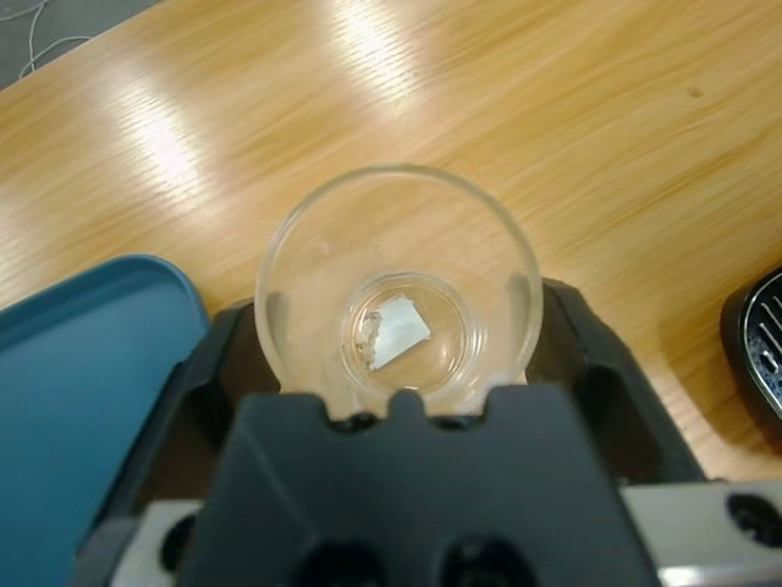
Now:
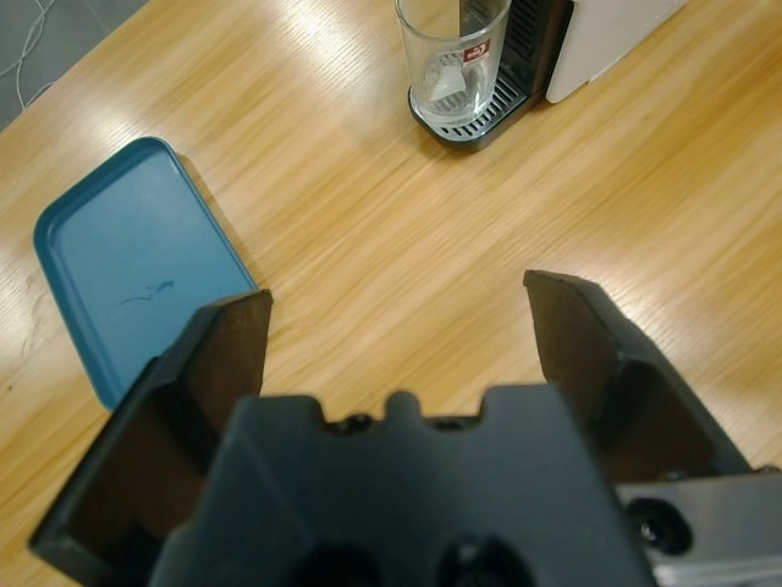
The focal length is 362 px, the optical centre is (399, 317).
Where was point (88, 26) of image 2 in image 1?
out of view
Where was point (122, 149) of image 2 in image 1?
[94, 268]
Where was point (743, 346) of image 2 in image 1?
out of view
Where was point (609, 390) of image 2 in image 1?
on the gripper
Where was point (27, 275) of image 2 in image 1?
out of view
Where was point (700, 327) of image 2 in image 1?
out of view
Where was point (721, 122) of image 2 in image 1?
out of view
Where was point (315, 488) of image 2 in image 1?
on the gripper
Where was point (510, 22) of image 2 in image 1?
out of view
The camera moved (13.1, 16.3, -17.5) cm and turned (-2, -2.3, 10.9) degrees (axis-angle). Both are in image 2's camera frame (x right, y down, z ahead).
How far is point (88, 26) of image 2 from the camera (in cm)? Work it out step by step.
Match in image 1: out of view, so can't triangulate
Depth by eye ≈ 146.3 cm
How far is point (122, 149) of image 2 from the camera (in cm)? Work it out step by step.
Match in image 1: (94, 268)
Lens distortion: small
With the camera's turn undone = (94, 268) rotated by (2, 2.3, -10.9) degrees = (113, 313)
Disparity in y = 313 − 149 = 164 px
Pixels from centre = 313 − 317 = -4 px
Depth = (focal length × move down − pixels from centre × move ahead) ÷ disparity = (362 × 16.3 − (-4) × (-17.5)) ÷ 164 = (5900.6 − 70) ÷ 164 = 5830.6 ÷ 164 = 35.6 cm
